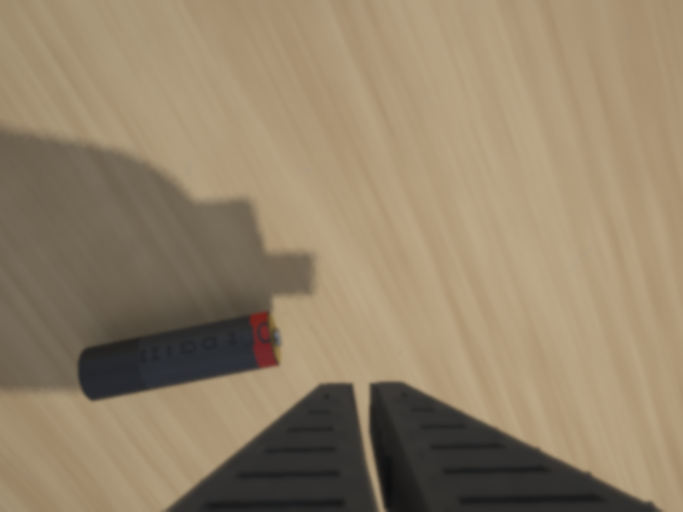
quick q: the spot at <36, 191> under 20 cm from the cam?
[A] No [B] Yes
[B] Yes

Can you tell how far the spot at <676, 352> is from the camera?
[A] 8.2 cm [B] 16.0 cm
[B] 16.0 cm

Estimate the camera's range to the battery at pixel <179, 356>.
[A] 13.1 cm [B] 7.5 cm
[A] 13.1 cm

camera to the spot at <605, 470> distance pls
[A] 17.5 cm [B] 9.3 cm
[A] 17.5 cm

I'd like the distance from the camera to the spot at <7, 461>.
[A] 7.9 cm [B] 58.8 cm [C] 15.5 cm [D] 30.2 cm
[C] 15.5 cm

